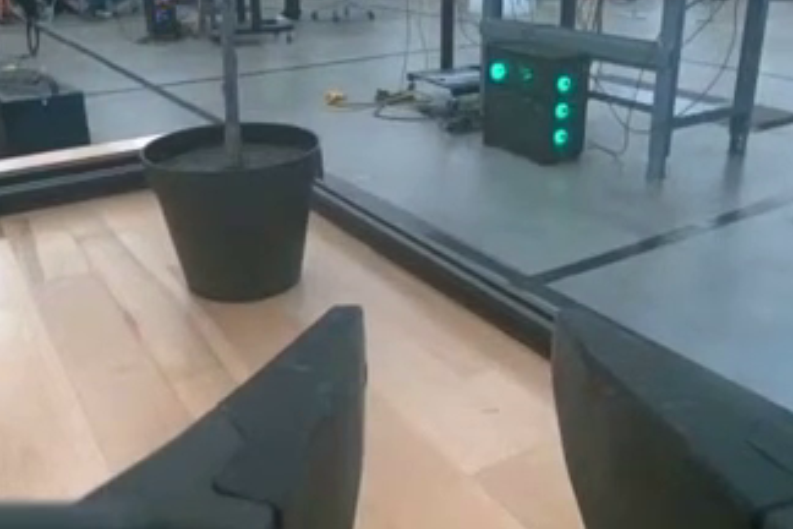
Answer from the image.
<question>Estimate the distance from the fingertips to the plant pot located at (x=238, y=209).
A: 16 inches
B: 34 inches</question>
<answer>A</answer>
